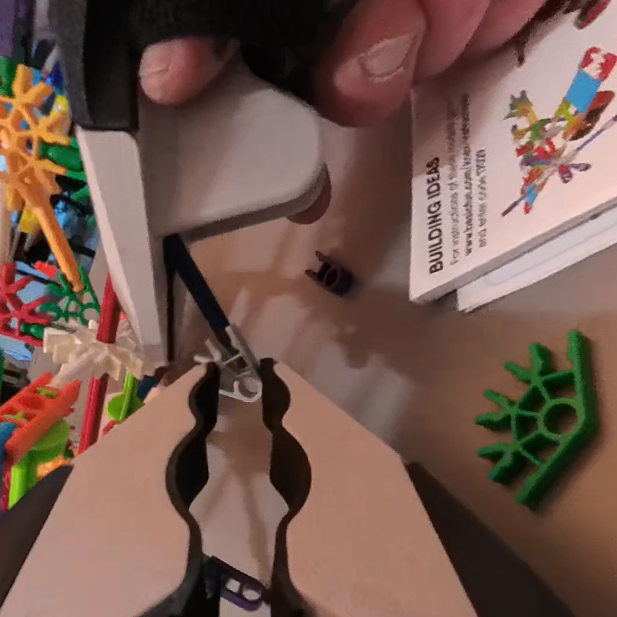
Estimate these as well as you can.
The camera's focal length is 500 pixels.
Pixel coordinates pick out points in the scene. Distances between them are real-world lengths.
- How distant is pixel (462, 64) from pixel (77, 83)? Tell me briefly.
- approx 0.11 m
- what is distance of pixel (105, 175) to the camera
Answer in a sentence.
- Pixel (105, 175) sits about 0.13 m away.
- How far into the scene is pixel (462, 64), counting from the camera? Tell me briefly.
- Depth: 0.18 m.
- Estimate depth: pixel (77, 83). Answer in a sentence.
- I'd estimate 0.12 m.
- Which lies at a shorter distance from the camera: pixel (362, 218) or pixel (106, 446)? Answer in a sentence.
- Pixel (106, 446) is closer to the camera.
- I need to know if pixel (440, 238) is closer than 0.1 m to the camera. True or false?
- false
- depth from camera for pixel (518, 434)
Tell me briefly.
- Roughly 0.11 m.
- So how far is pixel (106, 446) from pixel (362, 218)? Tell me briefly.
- Best guess: 0.14 m.
